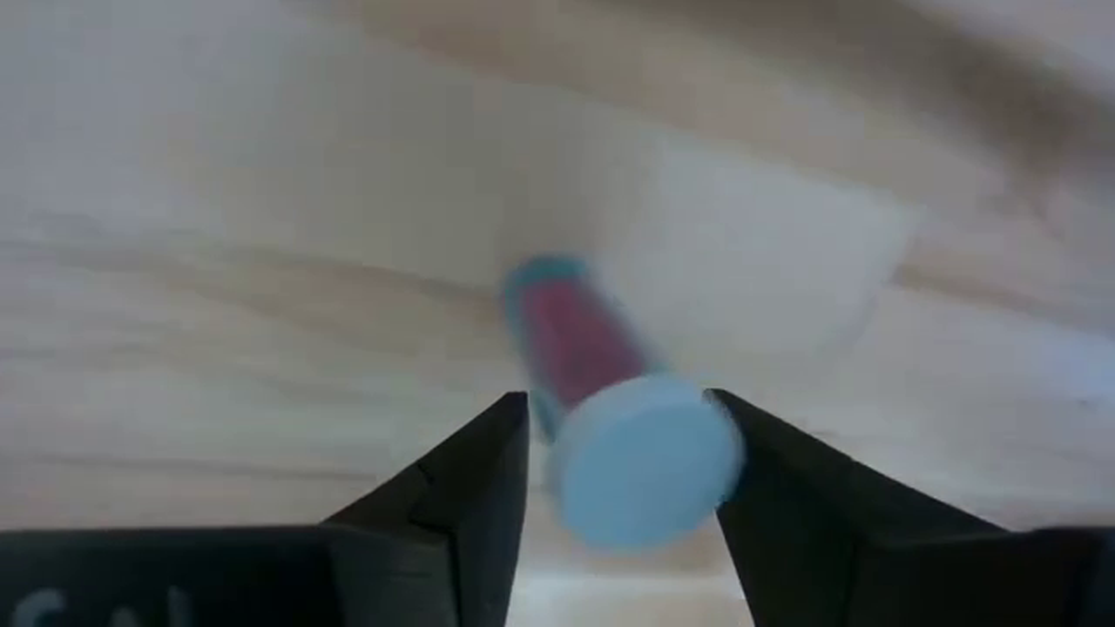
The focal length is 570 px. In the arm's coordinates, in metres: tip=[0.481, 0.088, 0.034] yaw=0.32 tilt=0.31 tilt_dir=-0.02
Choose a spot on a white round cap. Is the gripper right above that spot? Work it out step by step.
White round cap: pixel (601, 432)
Where the gripper would land: (615, 417)
Error right in the picture ≈ -0.013 m
Error up in the picture ≈ 0.019 m (measured parallel to the ground, though from here the point appears below the landing spot)
Picture right, in the arm's axes = (cos(yaw), sin(yaw)) = (cos(0.32), sin(0.32)) = (0.949, 0.315)
Picture up, in the arm's axes = (-sin(yaw), cos(yaw)) = (-0.315, 0.949)
Move = error right × picture right + error up × picture up = -0.013 × (0.949, 0.315) + 0.019 × (-0.315, 0.949) = (-0.018, 0.014) m
Target = tip + move = (0.481, 0.088) + (-0.018, 0.014) = (0.463, 0.102) m
Length of the move = √((-0.018)² + 0.014²) = 0.023 m
Lined up (within 0.02 m)? 0.023 ≥ 0.02, so no
